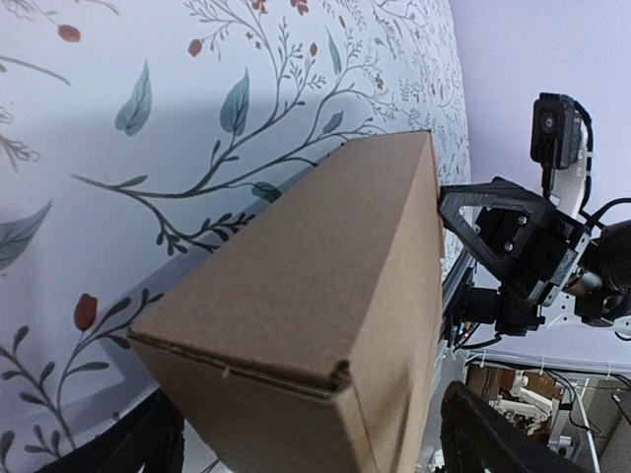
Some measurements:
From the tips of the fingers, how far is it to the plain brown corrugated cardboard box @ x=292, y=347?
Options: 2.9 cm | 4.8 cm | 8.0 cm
4.8 cm
